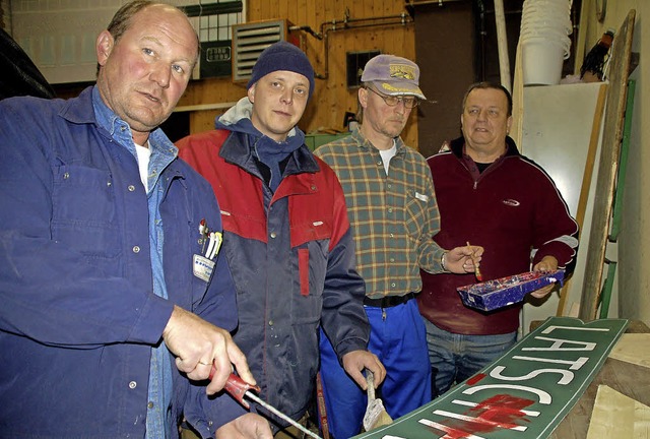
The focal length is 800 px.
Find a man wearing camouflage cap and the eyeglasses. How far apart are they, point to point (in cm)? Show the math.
Man wearing camouflage cap: at (388, 244), depth ≈ 235.7 cm
Eyeglasses: at (397, 100), depth ≈ 244.1 cm
Gap across the image ≈ 44.1 cm
Depth gap = 244.1 - 235.7 = 8.4 cm
Straight-line distance = sqrt(gap across the image^2 + depth gap^2) = sqrt(44.1^2 + 8.4^2) = 44.9 cm
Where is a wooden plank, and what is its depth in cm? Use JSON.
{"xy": [608, 168], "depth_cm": 269.6}
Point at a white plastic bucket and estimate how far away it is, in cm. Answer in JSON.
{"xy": [541, 62], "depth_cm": 311.7}
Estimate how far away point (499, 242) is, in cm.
250.8
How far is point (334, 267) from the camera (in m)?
2.099
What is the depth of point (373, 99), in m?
2.462
